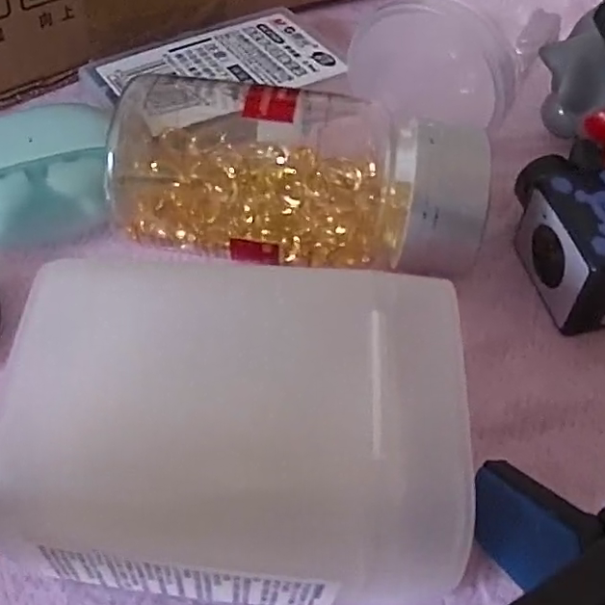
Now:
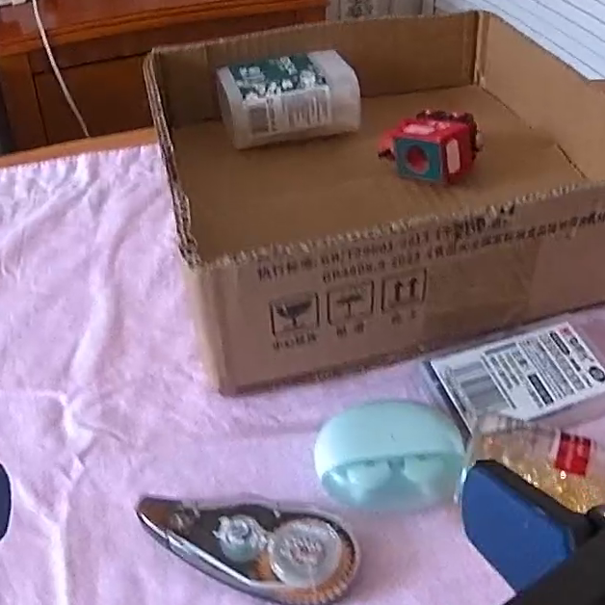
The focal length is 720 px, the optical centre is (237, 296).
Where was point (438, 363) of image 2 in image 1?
[106, 67]
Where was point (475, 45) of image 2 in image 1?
out of view
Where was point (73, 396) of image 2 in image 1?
out of view
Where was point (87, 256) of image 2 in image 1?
out of view
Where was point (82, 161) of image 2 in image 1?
out of view
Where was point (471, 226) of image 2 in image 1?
out of view
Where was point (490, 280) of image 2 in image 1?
out of view
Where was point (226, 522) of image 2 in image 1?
out of view
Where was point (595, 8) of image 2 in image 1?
out of view
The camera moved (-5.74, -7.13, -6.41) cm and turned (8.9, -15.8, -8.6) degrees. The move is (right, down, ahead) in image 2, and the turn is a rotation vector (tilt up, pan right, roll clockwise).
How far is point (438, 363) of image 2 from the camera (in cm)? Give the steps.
Match in image 1: (106, 67)
Lens distortion: too large to triangulate
Depth by eye ≈ 30.9 cm
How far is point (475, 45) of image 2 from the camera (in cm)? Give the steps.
Match in image 1: out of view, so can't triangulate
Depth by eye ≈ 49.6 cm
